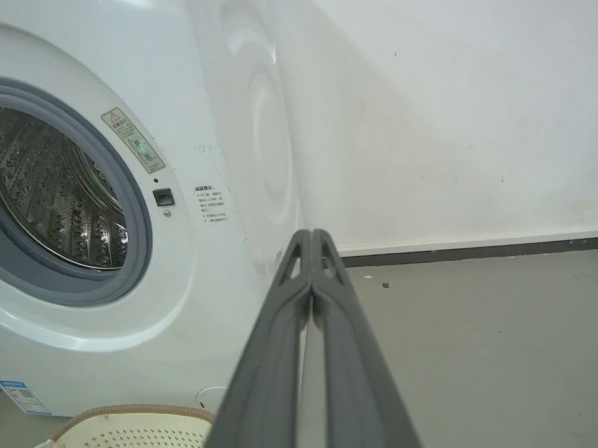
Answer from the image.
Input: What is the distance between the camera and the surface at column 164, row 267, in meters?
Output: 0.439 meters
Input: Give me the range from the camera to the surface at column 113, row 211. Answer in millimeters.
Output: 825 millimeters
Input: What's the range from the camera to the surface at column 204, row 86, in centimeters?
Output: 30.4 centimeters
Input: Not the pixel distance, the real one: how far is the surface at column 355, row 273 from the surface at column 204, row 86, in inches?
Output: 30.2 inches
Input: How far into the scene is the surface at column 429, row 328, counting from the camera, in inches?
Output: 29.0 inches
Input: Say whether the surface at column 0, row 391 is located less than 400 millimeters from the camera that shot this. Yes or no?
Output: no
